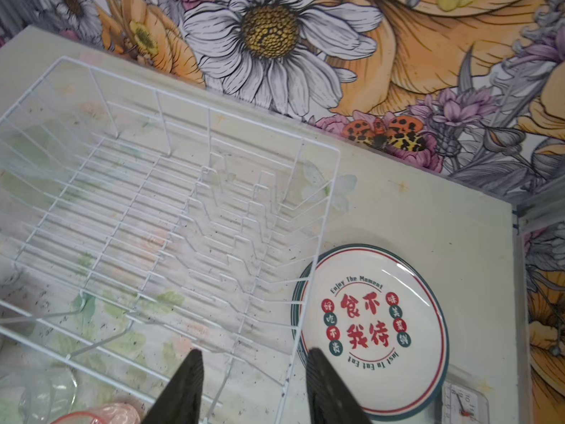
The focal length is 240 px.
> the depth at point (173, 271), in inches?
13.7 inches
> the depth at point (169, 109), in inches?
18.8 inches
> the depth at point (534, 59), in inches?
14.0 inches
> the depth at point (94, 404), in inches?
10.4 inches
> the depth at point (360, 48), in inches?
15.7 inches
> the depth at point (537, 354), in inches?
17.0 inches
